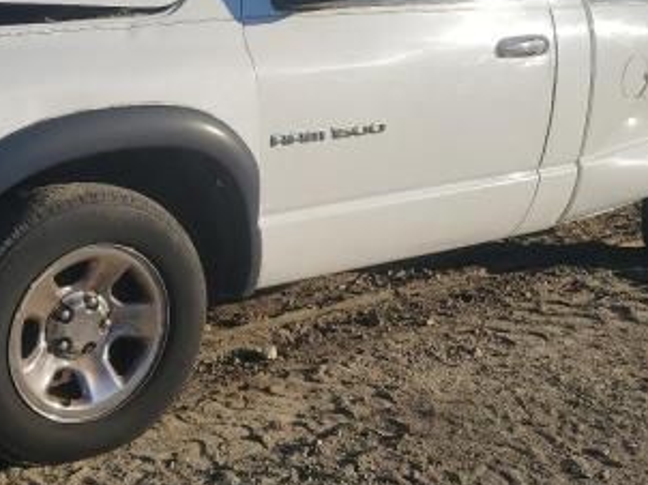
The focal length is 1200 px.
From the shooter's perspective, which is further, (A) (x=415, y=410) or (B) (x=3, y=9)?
(A) (x=415, y=410)

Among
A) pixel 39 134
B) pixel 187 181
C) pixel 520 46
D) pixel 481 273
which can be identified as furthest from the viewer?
pixel 481 273

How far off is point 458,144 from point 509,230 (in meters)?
0.59

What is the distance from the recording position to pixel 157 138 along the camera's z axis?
340 cm

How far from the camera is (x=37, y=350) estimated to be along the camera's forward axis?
338 centimetres

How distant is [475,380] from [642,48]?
1665 mm

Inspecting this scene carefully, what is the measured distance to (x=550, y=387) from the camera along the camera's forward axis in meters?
4.30

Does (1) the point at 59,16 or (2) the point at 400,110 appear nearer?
(1) the point at 59,16

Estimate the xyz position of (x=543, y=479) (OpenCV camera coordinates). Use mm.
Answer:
(626, 675, 3551)

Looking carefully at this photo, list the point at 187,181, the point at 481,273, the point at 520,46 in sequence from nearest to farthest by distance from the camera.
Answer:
the point at 187,181
the point at 520,46
the point at 481,273

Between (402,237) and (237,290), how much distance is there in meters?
0.71

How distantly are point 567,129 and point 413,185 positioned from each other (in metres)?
0.88

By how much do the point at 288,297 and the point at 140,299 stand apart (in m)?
1.85

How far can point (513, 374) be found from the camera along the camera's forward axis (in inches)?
174

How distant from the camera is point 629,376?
14.6 feet

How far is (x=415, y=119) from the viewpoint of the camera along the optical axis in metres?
4.12

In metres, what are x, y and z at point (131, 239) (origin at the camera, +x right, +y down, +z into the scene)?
(-0.54, -0.01, 3.38)

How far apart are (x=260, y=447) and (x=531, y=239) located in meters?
3.21

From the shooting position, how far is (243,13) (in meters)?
3.69

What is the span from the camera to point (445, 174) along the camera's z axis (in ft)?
14.2

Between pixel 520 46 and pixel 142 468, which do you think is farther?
pixel 520 46

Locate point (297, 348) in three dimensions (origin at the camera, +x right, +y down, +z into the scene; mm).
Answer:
(-105, 405, 4646)

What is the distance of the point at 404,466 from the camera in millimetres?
3583
